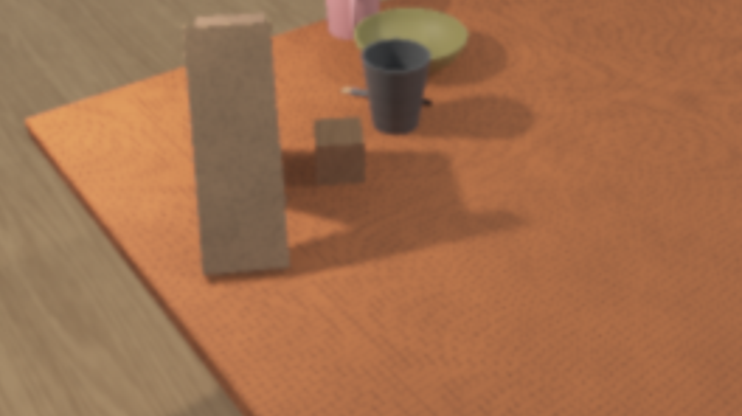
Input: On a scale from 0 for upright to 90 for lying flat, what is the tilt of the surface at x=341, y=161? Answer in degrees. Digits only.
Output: 0
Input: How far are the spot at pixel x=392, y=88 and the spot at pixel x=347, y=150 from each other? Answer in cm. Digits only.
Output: 10.2
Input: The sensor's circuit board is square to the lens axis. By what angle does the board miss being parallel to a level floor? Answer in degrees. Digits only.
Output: 51
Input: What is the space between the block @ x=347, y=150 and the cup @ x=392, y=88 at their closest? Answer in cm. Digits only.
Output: 4.4
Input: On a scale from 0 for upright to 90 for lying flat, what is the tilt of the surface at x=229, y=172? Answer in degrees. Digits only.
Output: 36
